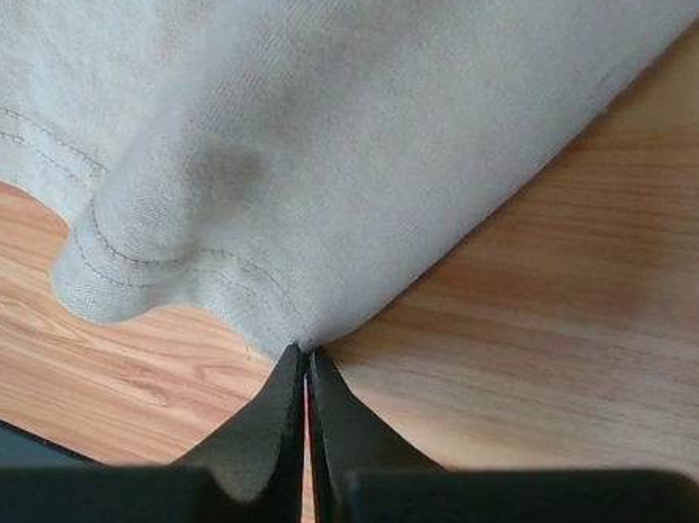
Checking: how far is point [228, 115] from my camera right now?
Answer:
approximately 110 millimeters
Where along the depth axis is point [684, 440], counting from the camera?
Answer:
approximately 117 millimeters
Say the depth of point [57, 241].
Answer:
approximately 168 millimeters
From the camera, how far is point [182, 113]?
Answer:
approximately 112 millimeters
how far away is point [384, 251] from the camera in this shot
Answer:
approximately 118 millimeters
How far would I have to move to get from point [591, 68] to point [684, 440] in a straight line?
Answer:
approximately 74 millimeters
